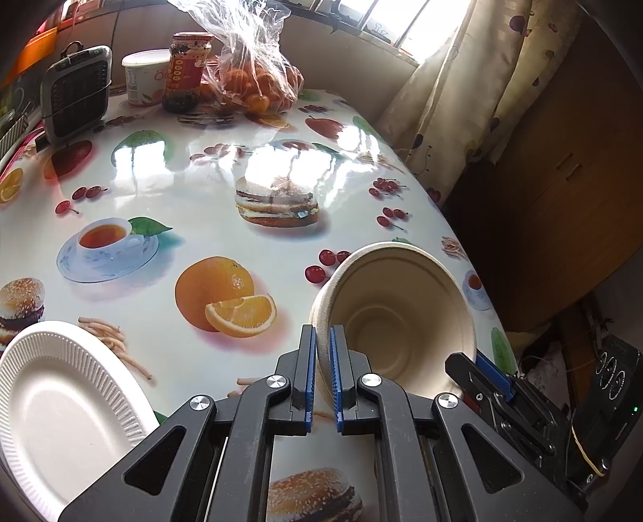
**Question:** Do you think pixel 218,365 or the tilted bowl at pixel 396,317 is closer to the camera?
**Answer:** pixel 218,365

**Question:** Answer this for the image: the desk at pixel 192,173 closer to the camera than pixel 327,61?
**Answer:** yes

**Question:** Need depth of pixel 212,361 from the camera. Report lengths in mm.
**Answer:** around 154 millimetres

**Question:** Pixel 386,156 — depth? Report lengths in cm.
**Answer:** around 41.4 centimetres

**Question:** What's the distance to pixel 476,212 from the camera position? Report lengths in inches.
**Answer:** around 33.8 inches

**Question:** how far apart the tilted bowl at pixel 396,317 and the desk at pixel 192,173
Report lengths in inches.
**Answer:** around 10.0 inches

